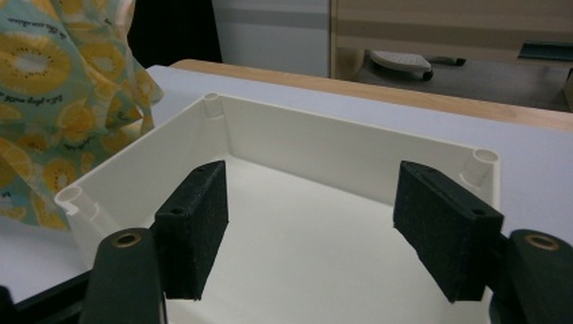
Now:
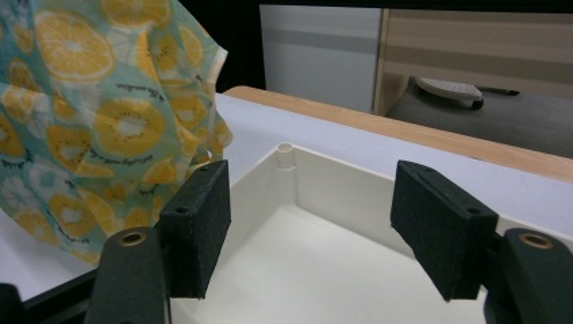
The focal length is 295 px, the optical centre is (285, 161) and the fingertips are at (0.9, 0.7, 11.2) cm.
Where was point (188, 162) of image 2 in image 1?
[106, 106]
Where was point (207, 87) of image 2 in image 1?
[117, 30]
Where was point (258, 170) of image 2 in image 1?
[184, 119]
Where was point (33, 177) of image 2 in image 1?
out of view
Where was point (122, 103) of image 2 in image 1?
[16, 37]
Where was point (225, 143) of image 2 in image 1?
[152, 96]
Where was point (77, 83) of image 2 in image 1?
out of view
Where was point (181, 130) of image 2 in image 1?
[91, 71]
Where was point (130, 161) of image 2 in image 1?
[36, 100]
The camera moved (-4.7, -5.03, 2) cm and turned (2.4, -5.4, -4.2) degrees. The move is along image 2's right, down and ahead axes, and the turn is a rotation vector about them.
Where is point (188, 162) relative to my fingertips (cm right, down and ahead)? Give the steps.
Same point in image 1: (106, 106)
Lens distortion: small
Without the rotation = (106, 106) rotated by (-2.4, 5.4, 4.2) degrees = (147, 110)
Shift in y = 110 - 162 = -52 px
Pixels from centre = 110 - 161 = -51 px
Depth = (focal length × move down - pixels from centre × move ahead) / shift = (295 × (-5.03) - (-51) × 2) / (-52) = (-1483.85 - (-102)) / (-52) = -1381.85 / (-52) = 26.6 cm
Right of the camera = (x - centre x) × depth / focal length = (188 - 285) × 26.6 / 295 = -8.7 cm
Down from the camera = (y - centre y) × depth / focal length = (162 - 161) × 26.6 / 295 = 0.1 cm
From the fingertips = (right, down, depth) - fingertips = (-8.7, 0.1, 26.6) - (0.9, 0.7, 11.2) = (-9.6, -0.6, 15.4) cm
Between the fingers? no
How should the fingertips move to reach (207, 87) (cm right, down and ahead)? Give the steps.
Same point in image 1: (117, 30)
Lens distortion: small
Without the rotation = (117, 30) rotated by (-2.4, 5.4, 4.2) degrees = (163, 40)
Shift in y = 40 - 87 = -47 px
Pixels from centre = 40 - 161 = -121 px
Depth = (focal length × move down - pixels from centre × move ahead) / shift = (295 × (-5.03) - (-121) × 2) / (-47) = (-1483.85 - (-242)) / (-47) = -1241.85 / (-47) = 26.4 cm
Right of the camera = (x - centre x) × depth / focal length = (207 - 285) × 26.4 / 295 = -7.0 cm
Down from the camera = (y - centre y) × depth / focal length = (87 - 161) × 26.4 / 295 = -6.6 cm
From the fingertips = (right, down, depth) - fingertips = (-7.0, -6.6, 26.4) - (0.9, 0.7, 11.2) = (-7.9, -7.3, 15.2) cm
Between the fingers? no
